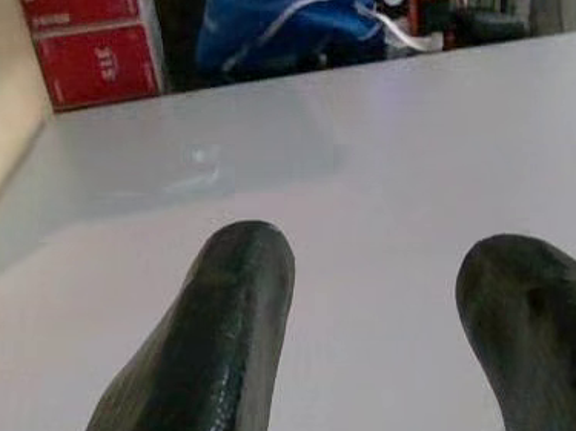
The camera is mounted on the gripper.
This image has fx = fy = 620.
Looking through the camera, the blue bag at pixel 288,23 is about 90.8 cm away.
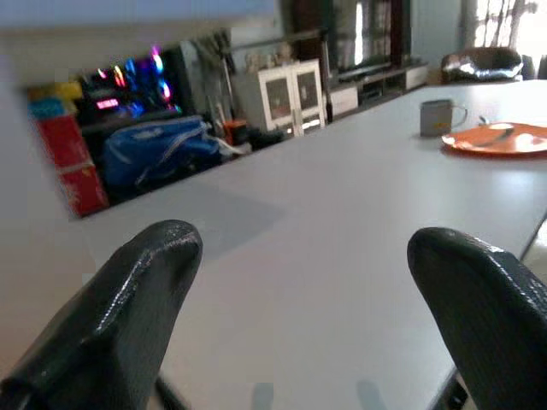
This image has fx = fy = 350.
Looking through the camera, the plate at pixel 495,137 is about 76.0 cm away.
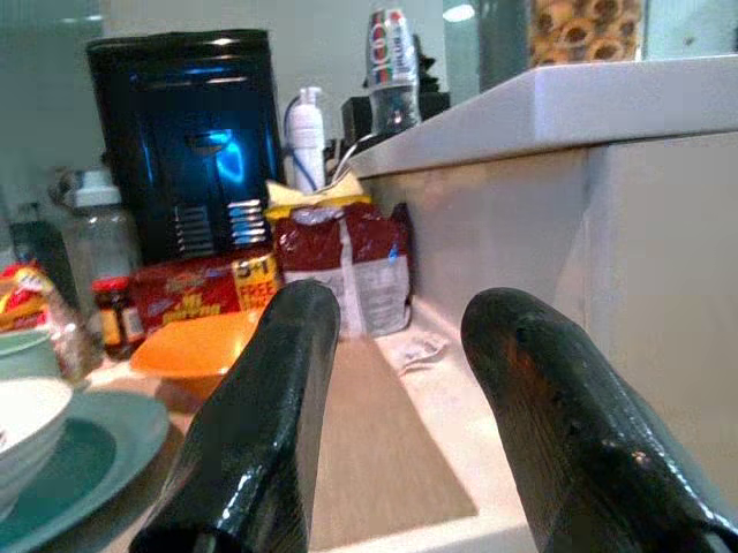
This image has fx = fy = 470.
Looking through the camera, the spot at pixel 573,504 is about 6.1 cm away.
